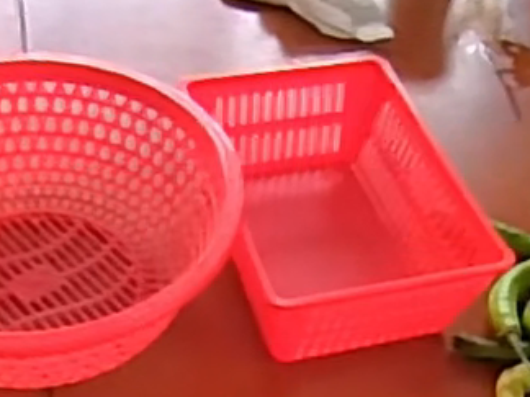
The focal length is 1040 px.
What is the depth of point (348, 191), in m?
0.482
